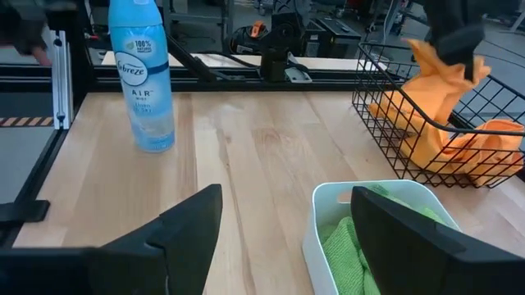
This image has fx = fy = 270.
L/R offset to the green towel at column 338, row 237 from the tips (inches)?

2.4 right

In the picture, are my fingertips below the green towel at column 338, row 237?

no

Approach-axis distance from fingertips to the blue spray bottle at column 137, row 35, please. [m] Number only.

0.205

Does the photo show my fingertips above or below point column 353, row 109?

below

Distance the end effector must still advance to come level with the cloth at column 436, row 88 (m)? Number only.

0.337

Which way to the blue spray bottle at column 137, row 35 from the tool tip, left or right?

left

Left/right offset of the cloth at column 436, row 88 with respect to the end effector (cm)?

26.8 right

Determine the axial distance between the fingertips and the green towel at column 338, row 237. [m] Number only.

0.112

